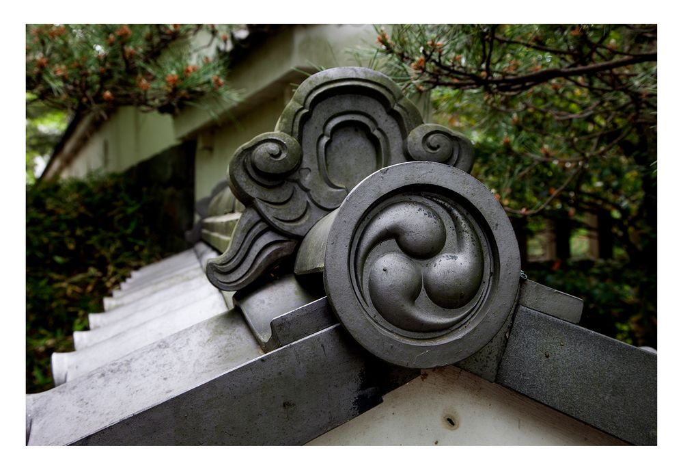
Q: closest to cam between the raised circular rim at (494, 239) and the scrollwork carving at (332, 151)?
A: the raised circular rim
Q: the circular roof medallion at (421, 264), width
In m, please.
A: 0.162 metres
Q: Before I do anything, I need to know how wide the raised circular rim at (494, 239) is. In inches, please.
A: 6.4 inches
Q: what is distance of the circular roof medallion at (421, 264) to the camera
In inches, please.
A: 26.1 inches
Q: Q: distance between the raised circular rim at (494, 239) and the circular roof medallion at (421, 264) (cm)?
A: 6.2 centimetres
